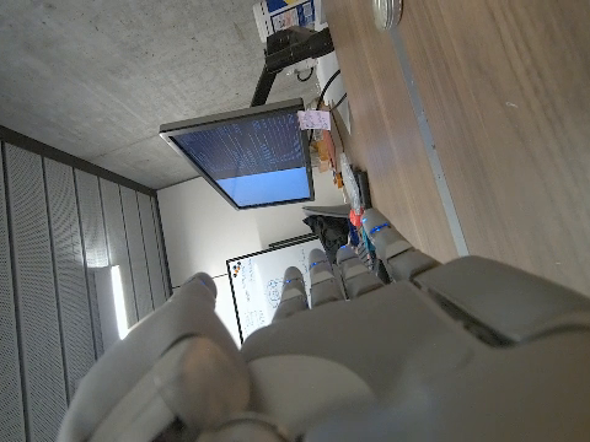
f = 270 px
<question>How far is the spot at (139, 210) from where the picture was taken in centimeters?</question>
<answer>About 228 cm.</answer>
<question>What's nearer the camera in this picture, the spot at (451, 166) or the spot at (73, 324)?</question>
<answer>The spot at (451, 166).</answer>
<question>How far does the camera sit from the spot at (130, 17) in centimeters?</question>
<answer>About 101 cm.</answer>
<question>Under 60 cm from the camera, the spot at (183, 28)? Reply YES or NO.</question>
<answer>NO.</answer>
<question>Find the distance between the spot at (151, 242) and the camera. Measure in centimeters.</question>
<answer>About 234 cm.</answer>
<question>The spot at (156, 43) is how far from the camera in centimeters?</question>
<answer>About 115 cm.</answer>
